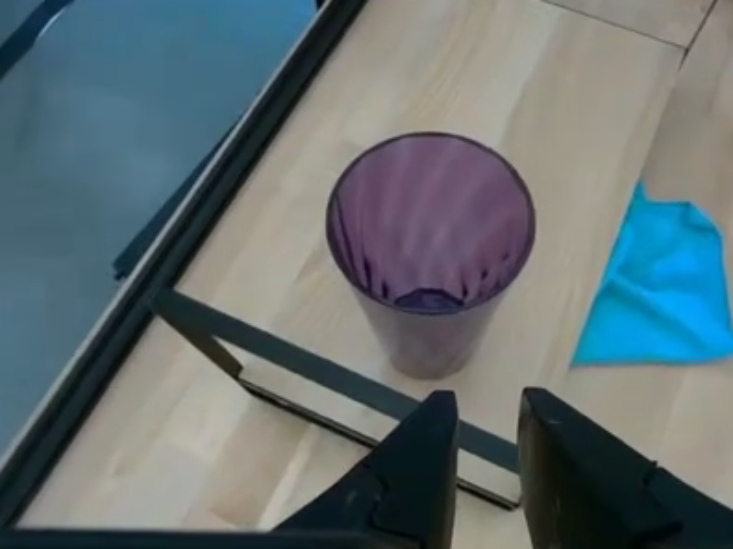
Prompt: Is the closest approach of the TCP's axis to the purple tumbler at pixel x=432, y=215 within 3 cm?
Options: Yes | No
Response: Yes

